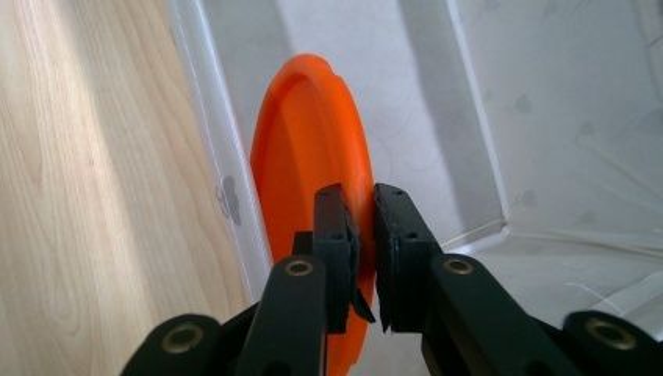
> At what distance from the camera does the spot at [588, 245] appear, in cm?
That's 27.8 cm.
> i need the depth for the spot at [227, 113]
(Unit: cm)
It's 11.1 cm away.
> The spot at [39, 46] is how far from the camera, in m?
It's roughly 0.264 m from the lens.
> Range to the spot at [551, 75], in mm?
Its depth is about 289 mm.
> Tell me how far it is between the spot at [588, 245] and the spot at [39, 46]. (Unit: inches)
I get 18.4 in.
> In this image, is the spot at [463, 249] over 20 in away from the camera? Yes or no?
no
